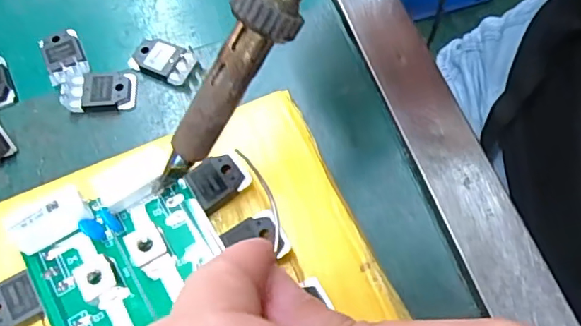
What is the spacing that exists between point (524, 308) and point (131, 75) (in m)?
0.167

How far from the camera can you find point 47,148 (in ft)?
0.662

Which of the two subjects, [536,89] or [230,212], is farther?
[536,89]

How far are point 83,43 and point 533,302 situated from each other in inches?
7.82

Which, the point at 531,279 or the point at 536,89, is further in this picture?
the point at 536,89

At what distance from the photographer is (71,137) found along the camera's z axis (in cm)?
20.3

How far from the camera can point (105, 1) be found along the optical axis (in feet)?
0.759

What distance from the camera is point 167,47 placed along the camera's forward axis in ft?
0.695

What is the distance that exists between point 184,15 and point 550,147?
0.220m

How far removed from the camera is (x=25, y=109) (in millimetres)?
208

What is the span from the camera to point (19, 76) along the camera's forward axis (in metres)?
0.217

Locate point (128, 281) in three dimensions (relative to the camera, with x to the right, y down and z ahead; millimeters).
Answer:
(-48, 35, 155)

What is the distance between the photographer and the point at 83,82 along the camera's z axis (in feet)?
0.685

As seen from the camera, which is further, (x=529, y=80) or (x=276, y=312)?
(x=529, y=80)

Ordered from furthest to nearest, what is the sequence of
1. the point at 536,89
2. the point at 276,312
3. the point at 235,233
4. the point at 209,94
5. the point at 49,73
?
the point at 536,89 → the point at 49,73 → the point at 235,233 → the point at 209,94 → the point at 276,312

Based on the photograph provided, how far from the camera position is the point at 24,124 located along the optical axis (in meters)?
0.206

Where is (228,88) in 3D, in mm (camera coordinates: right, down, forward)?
(-17, -20, 142)

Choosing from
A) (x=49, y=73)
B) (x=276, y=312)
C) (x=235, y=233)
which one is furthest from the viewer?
(x=49, y=73)

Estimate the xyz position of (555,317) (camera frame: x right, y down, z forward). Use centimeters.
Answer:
(8.2, 4.8, 16.0)

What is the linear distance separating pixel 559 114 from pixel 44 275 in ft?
0.895

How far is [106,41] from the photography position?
8.80 inches

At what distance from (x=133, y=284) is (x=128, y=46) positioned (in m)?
0.111

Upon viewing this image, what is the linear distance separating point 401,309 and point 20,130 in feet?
0.520
